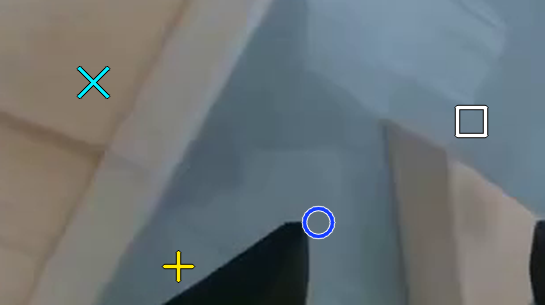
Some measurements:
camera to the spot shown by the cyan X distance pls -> 11 cm
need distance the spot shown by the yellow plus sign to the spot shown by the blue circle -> 3 cm
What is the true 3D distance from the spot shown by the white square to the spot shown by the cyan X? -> 8 cm
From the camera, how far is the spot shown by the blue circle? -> 13 cm
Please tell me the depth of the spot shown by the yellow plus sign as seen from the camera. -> 12 cm
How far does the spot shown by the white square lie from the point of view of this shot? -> 13 cm
